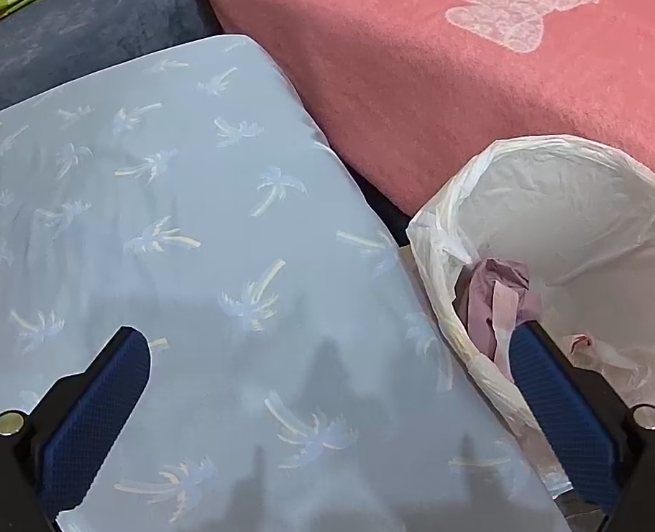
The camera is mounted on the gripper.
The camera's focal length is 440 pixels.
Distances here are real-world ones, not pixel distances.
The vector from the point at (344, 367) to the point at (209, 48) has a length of 16.3 in.
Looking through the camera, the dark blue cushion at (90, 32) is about 23.5 in away.
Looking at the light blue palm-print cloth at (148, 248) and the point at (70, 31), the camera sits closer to the light blue palm-print cloth at (148, 248).
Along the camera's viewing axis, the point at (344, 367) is 9.8 in out.
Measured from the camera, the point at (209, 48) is 18.5 in away.
